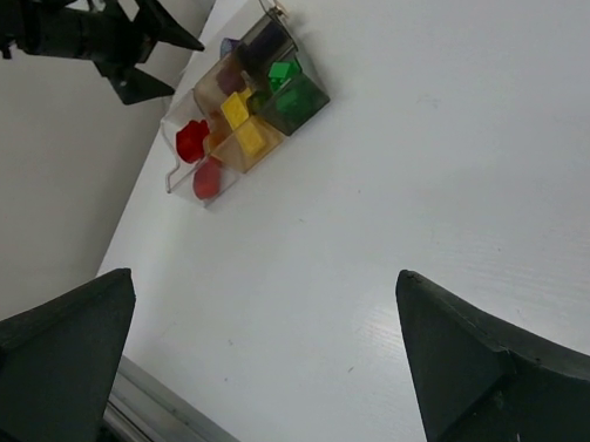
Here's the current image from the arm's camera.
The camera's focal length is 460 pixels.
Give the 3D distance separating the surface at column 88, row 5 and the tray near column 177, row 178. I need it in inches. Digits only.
9.7
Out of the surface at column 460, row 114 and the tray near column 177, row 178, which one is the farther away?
tray near column 177, row 178
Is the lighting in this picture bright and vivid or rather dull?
Rather dull
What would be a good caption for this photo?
A robot's-eye view of a white table with colorful items sorted into small bins.
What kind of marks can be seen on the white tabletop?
Small dark specks and faint scuffs
